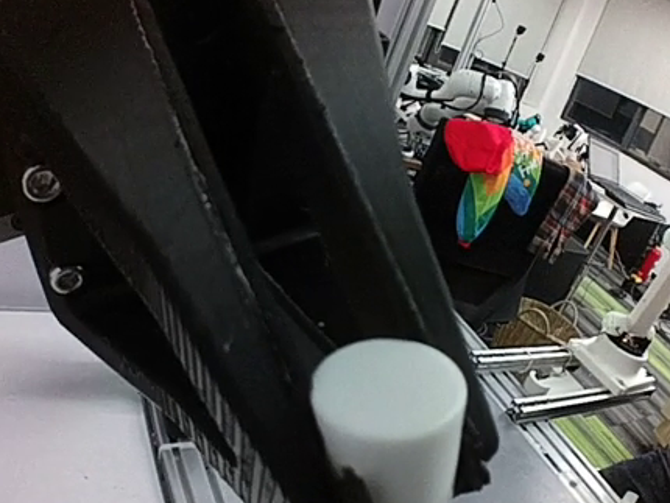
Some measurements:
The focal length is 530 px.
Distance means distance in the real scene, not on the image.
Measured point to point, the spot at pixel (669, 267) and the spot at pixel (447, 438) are 94.1 centimeters apart.
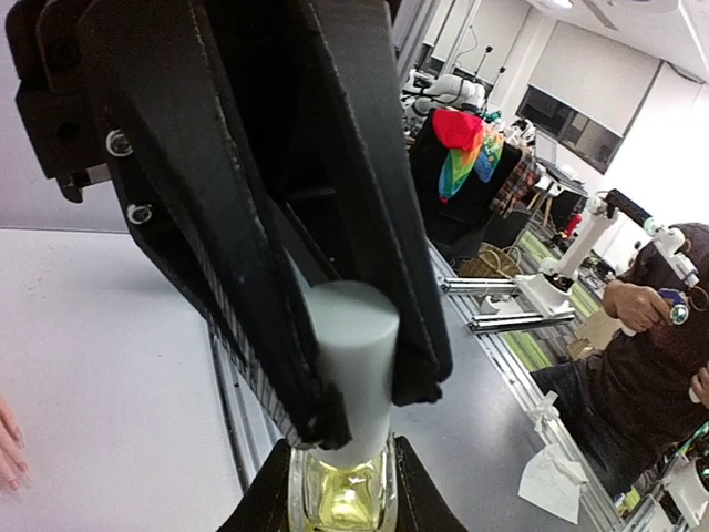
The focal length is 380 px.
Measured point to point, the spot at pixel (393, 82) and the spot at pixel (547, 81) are 605.9 centimeters apart.
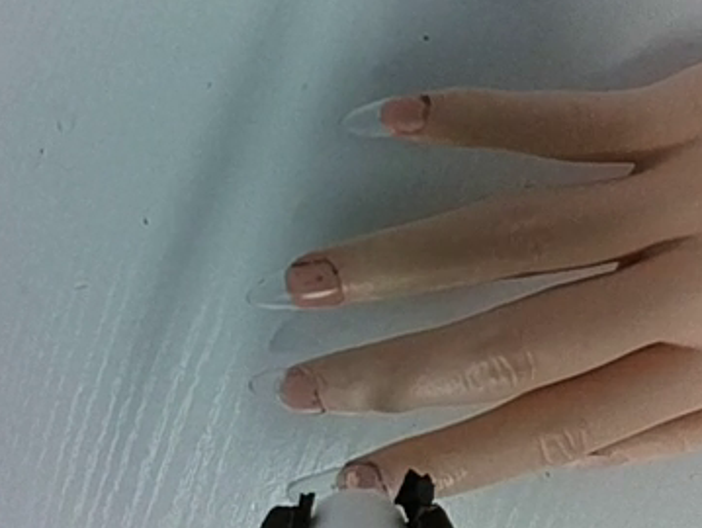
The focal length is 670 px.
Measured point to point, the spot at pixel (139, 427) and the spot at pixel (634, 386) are 12.3 centimeters apart.
